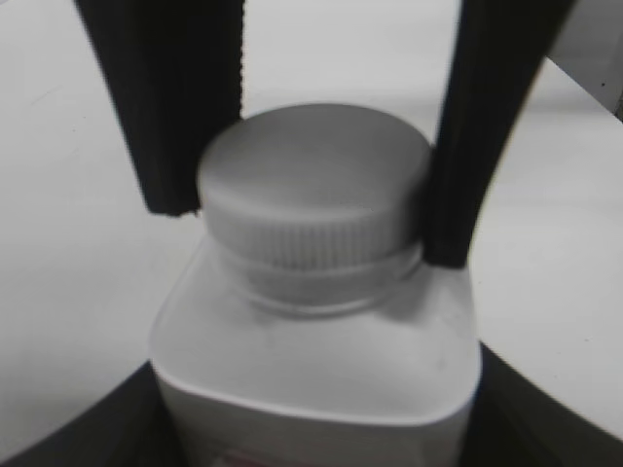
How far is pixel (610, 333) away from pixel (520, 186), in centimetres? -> 9.1
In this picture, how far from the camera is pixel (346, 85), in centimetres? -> 33.8
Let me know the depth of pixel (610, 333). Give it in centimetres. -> 18.2
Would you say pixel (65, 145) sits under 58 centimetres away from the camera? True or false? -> True.
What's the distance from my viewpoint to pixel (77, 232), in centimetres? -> 21.8
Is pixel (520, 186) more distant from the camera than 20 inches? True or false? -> False.
